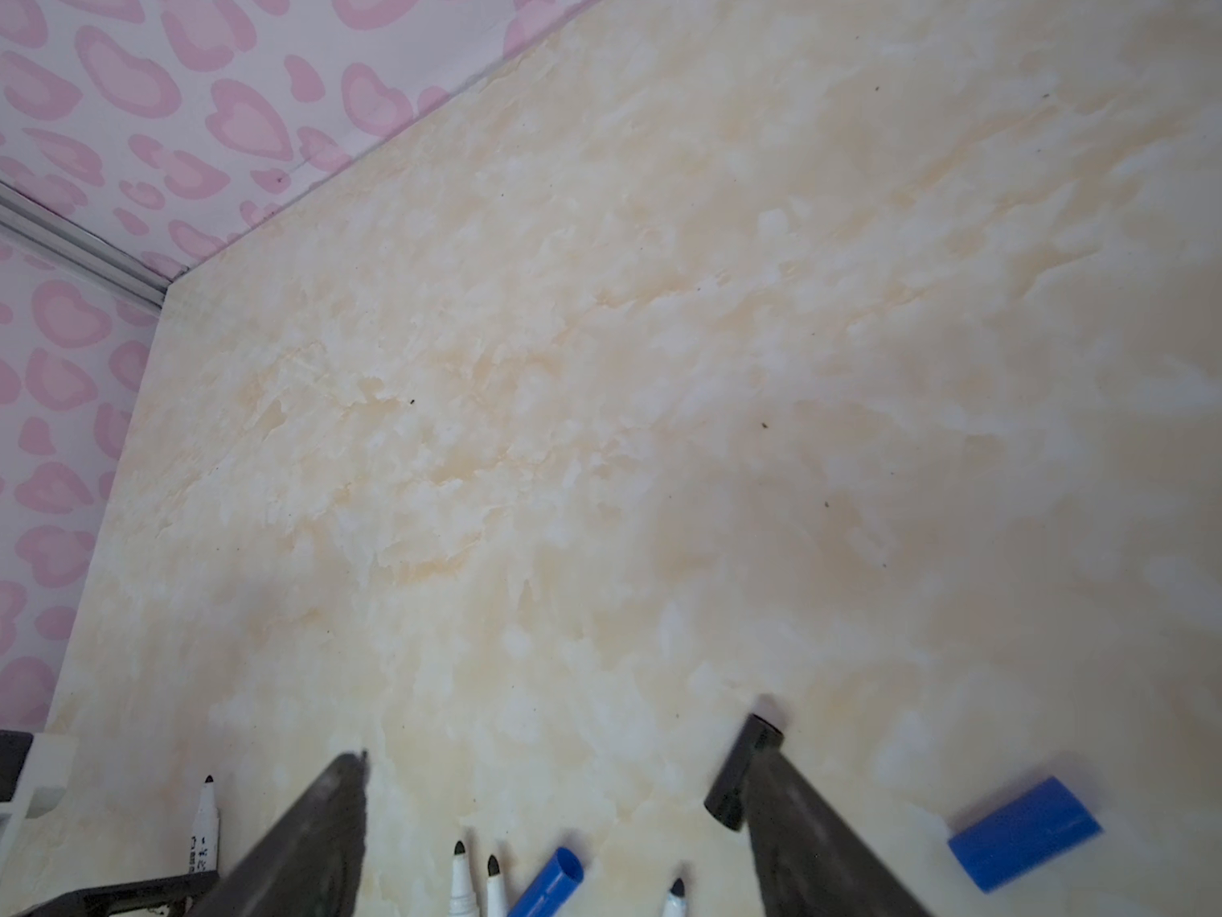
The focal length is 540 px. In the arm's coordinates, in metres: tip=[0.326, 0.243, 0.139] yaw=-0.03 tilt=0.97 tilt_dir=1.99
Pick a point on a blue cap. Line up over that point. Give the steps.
Blue cap: pixel (1043, 823)
Spot straight below the gripper: (737, 741)
Gap right in the picture ≈ 0.081 m
Gap up in the picture ≈ -0.017 m
Picture right, in the arm's axes = (cos(yaw), sin(yaw)) = (cos(-0.03), sin(-0.03)) = (1.000, -0.030)
Picture up, in the arm's axes = (-sin(yaw), cos(yaw)) = (0.030, 1.000)
Move = gap right × picture right + gap up × picture up = 0.081 × (1.000, -0.030) + (-0.017) × (0.030, 1.000) = (0.080, -0.019) m
Goal = tip + move = (0.326, 0.243) + (0.080, -0.019) = (0.406, 0.224) m
Distance to move = √(0.080² + (-0.019)²) = 0.082 m
Lined up to begin with (within 0.02 m)? 0.082 ≥ 0.02, so no
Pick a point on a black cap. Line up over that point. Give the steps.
Black cap: pixel (721, 792)
Spot straight below the gripper: (737, 741)
Gap right in the picture ≈ -0.005 m
Gap up in the picture ≈ -0.015 m
Picture right, in the arm's axes = (cos(yaw), sin(yaw)) = (cos(-0.03), sin(-0.03)) = (1.000, -0.030)
Picture up, in the arm's axes = (-sin(yaw), cos(yaw)) = (0.030, 1.000)
Move = gap right × picture right + gap up × picture up = -0.005 × (1.000, -0.030) + (-0.015) × (0.030, 1.000) = (-0.005, -0.015) m
Goal = tip + move = (0.326, 0.243) + (-0.005, -0.015) = (0.321, 0.228) m
Distance to move = √((-0.005)² + (-0.015)²) = 0.016 m
Lined up to begin with (within 0.02 m)? 0.016 < 0.02, so yes
